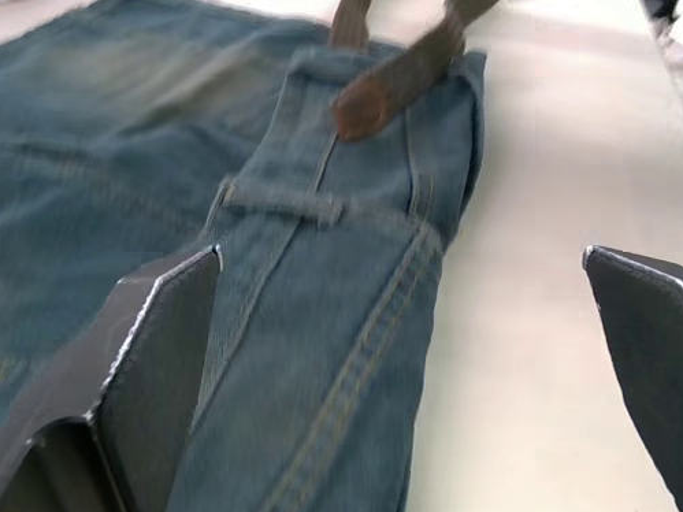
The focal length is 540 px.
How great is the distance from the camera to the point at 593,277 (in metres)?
0.100

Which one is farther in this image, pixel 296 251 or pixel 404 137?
pixel 404 137

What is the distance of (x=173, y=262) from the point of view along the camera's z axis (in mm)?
89

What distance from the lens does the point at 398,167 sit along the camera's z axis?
28.0 cm

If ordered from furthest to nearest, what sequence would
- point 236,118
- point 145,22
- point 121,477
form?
point 145,22 → point 236,118 → point 121,477

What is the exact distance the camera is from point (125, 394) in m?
0.064

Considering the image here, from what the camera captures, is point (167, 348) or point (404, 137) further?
point (404, 137)

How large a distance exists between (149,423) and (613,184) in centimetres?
29.8

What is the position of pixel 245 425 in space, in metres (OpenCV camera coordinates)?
(-0.032, 0.057, 0.186)

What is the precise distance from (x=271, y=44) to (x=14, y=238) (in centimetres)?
24.1

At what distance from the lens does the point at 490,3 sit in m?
0.480

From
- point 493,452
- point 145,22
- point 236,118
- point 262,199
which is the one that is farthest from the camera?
point 145,22

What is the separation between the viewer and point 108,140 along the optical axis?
30.8 cm

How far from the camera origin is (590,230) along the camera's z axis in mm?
272

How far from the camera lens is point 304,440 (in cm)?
18.2

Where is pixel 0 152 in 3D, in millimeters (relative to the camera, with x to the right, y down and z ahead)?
(-186, -57, 297)

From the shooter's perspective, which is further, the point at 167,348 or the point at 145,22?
the point at 145,22

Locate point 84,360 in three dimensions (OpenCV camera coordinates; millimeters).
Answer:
(-31, 12, 66)

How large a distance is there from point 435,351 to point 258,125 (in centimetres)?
18.4

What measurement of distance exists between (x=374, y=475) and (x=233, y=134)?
0.217 metres

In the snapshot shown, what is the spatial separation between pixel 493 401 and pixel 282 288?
0.094m

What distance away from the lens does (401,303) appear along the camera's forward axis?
214mm
